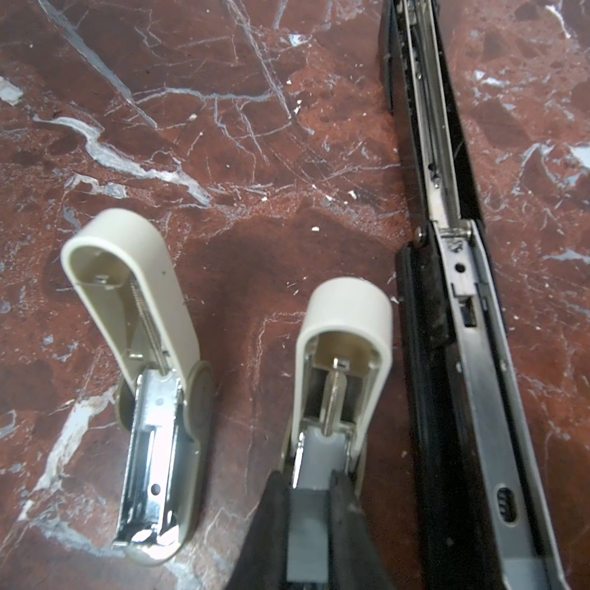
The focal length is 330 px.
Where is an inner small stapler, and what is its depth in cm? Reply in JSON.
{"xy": [114, 259], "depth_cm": 9.2}
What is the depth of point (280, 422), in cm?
13.5
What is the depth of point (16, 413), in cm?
14.3
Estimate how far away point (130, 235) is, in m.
0.088
